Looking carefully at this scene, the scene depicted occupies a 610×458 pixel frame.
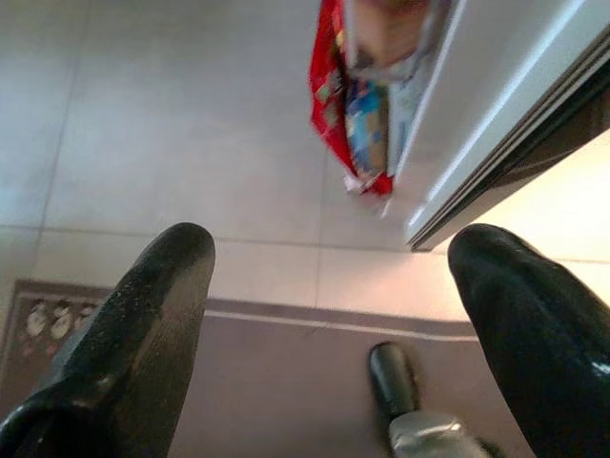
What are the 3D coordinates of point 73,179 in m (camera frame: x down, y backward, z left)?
(-0.092, -0.759, 0.466)

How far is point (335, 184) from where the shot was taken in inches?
27.54

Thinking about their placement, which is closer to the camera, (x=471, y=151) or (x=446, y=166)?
(x=471, y=151)

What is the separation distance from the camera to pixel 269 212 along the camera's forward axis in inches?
27.83

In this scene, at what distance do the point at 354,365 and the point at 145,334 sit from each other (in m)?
0.63

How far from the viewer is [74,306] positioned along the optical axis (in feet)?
2.34

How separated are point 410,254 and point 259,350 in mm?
310

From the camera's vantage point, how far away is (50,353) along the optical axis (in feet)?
2.28

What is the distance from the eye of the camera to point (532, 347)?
0.07m

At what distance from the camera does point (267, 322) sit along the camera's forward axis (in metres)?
0.68

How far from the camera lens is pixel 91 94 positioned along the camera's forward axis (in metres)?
0.81

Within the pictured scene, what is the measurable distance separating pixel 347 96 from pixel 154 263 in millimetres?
392

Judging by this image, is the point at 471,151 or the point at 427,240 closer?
the point at 471,151

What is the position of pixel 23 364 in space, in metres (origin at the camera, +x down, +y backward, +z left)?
(0.255, -0.700, 0.524)

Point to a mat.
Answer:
(276,400)

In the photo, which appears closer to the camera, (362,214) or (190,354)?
(190,354)

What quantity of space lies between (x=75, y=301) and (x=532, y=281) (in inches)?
31.93

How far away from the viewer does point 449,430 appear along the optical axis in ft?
1.16
